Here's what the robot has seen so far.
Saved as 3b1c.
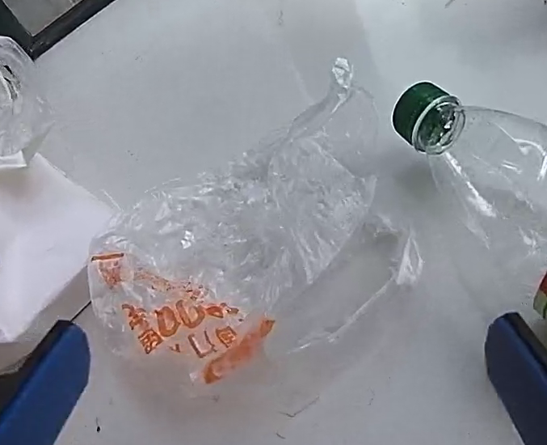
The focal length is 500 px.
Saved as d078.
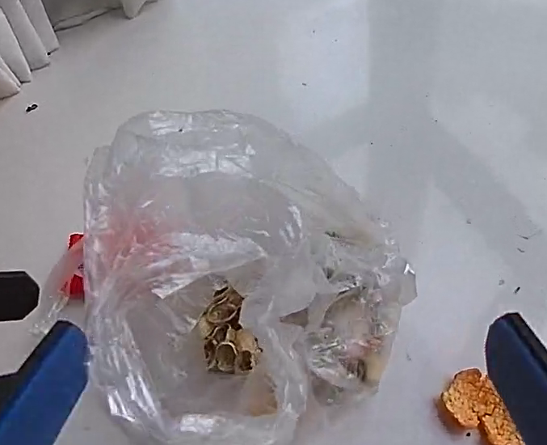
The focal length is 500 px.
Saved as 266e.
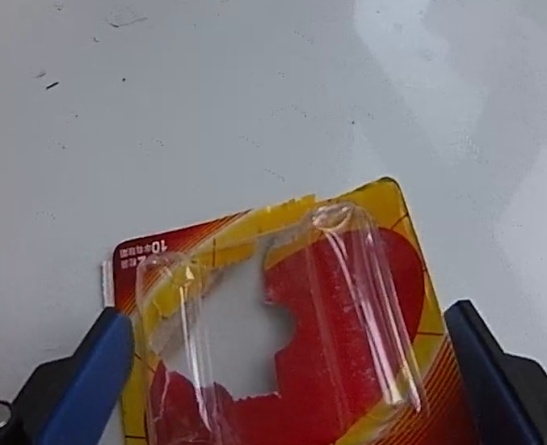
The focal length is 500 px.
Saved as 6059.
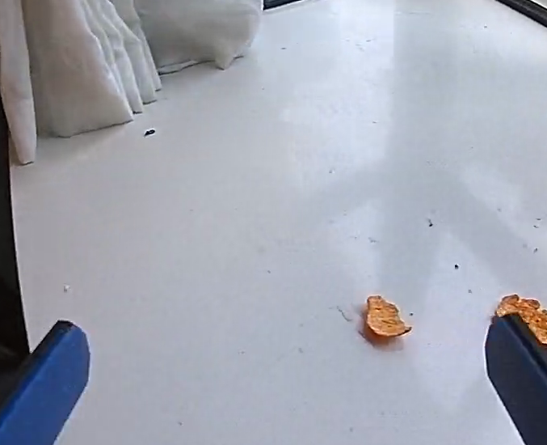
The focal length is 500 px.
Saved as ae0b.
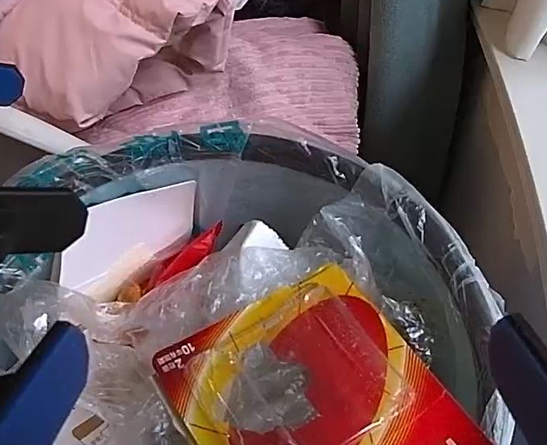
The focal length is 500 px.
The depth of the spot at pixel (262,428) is 0.155 m.
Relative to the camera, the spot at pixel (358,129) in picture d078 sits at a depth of 0.347 m.
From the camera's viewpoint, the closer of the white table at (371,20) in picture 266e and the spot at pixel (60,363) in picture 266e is the spot at pixel (60,363) in picture 266e.
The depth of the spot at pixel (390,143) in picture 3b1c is 0.273 m.
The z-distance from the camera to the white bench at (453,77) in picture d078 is 0.366 m.
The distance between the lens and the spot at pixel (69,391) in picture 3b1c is 0.103 m.
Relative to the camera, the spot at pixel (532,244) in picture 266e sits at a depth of 0.130 m.
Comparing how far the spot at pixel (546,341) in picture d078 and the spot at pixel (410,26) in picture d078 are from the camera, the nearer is the spot at pixel (546,341) in picture d078.
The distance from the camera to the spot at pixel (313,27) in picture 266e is 0.178 m.
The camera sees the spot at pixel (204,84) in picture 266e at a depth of 0.167 m.
